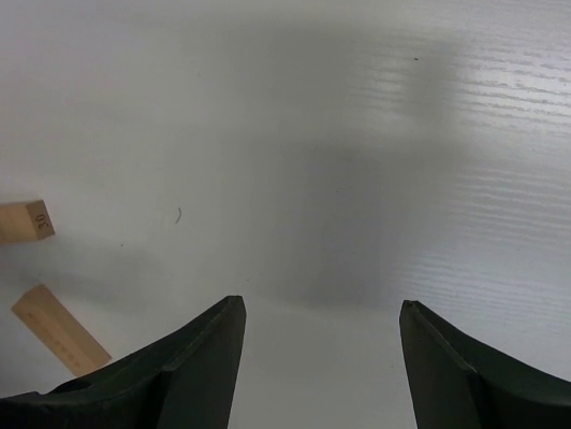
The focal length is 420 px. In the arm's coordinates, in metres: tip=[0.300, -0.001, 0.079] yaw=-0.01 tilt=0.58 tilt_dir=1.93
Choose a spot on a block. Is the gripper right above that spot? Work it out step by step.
Block: at (38, 308)
Going straight down, the gripper lands at: (360, 234)
Gap right in the picture ~ -0.226 m
Gap up in the picture ~ -0.064 m
Picture right, in the arm's axes = (cos(yaw), sin(yaw)) = (cos(-0.01), sin(-0.01)) = (1.000, -0.010)
Picture up, in the arm's axes = (-sin(yaw), cos(yaw)) = (0.010, 1.000)
Move = gap right * picture right + gap up * picture up = -0.226 * (1.000, -0.010) + (-0.064) * (0.010, 1.000) = (-0.227, -0.062) m
Goal = tip + move = (0.300, -0.001) + (-0.227, -0.062) = (0.073, -0.063) m
Distance to move = sqrt((-0.227)**2 + (-0.062)**2) = 0.235 m
Lined up (within 0.02 m)? 0.235 >= 0.02, so no
